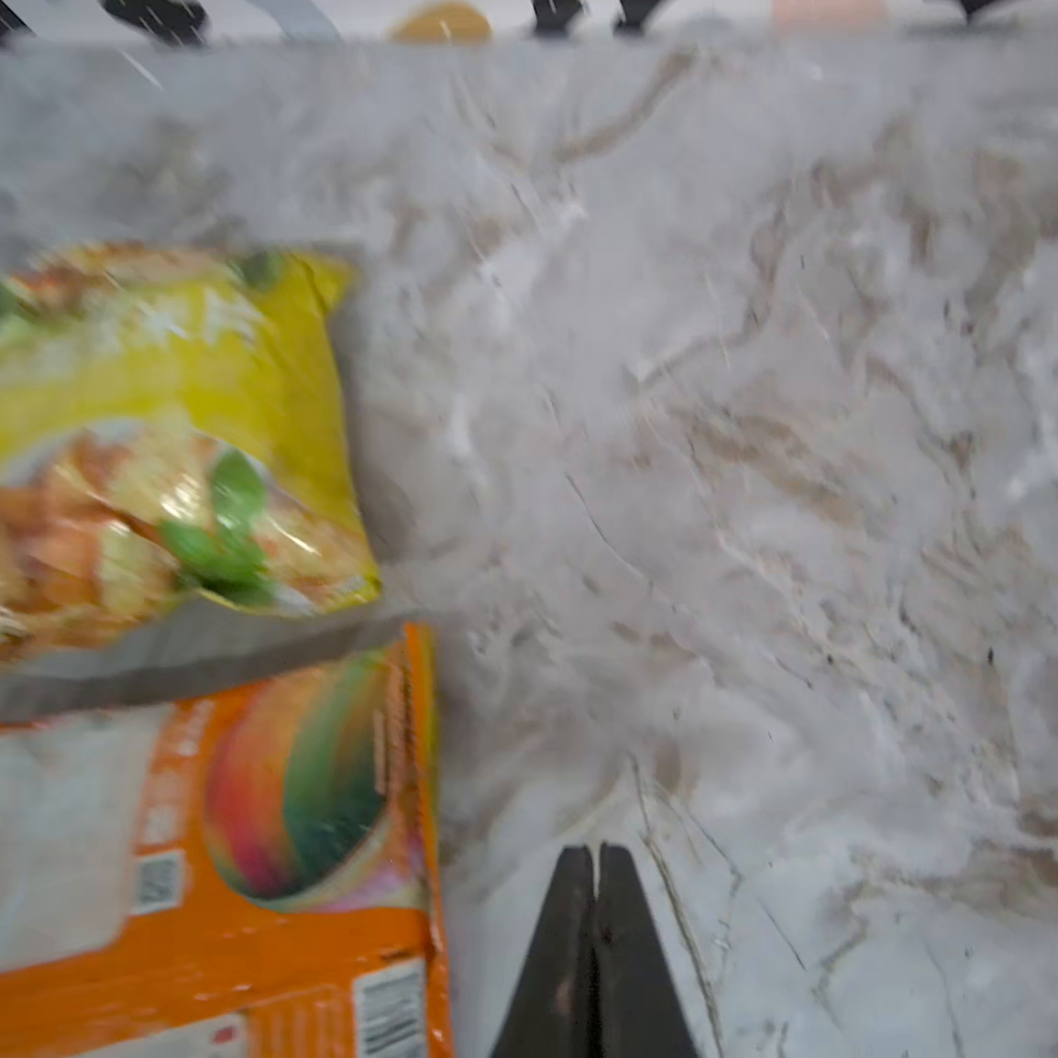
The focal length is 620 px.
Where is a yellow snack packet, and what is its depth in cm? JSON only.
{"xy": [151, 468], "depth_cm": 16.5}
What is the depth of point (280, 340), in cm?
18.4
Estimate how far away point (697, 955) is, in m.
0.16
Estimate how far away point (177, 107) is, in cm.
28.2
